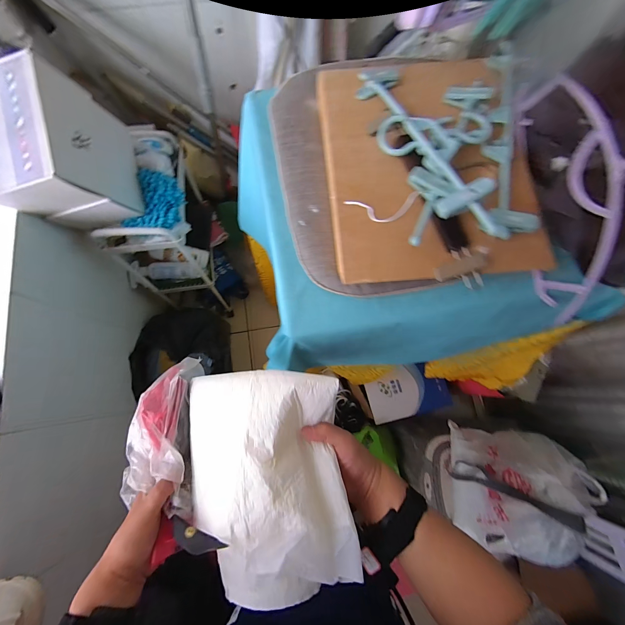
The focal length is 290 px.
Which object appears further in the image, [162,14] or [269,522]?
[162,14]

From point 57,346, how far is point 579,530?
1211mm

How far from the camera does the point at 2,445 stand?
46.6 cm

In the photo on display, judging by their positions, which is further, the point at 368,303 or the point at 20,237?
the point at 20,237

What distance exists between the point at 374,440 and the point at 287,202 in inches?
31.29

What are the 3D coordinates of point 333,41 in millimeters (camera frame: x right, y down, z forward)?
(53, -701, 744)

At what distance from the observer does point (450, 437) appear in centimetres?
90.6

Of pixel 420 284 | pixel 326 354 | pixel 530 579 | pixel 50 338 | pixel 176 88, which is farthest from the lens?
pixel 530 579

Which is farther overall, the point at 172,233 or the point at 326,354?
the point at 172,233

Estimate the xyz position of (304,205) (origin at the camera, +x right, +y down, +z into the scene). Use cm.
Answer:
(-1.3, -17.0, 45.6)

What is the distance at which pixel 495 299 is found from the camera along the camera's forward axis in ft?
1.489

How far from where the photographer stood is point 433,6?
0.397m

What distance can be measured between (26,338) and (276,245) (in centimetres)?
50.0

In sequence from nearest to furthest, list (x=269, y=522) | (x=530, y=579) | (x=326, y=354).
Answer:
(x=269, y=522) → (x=326, y=354) → (x=530, y=579)

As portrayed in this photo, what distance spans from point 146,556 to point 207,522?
7.7 centimetres

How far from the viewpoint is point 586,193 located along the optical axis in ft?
1.282

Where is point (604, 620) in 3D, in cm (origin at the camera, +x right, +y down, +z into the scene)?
(92.9, 98.2, 91.7)

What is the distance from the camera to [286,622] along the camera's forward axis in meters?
0.481

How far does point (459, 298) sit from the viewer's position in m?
0.445

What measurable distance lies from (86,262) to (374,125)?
670 mm

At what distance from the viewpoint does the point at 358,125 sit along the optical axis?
0.447 metres

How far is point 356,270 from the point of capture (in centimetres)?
39.7

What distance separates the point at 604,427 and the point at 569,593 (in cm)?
68.0
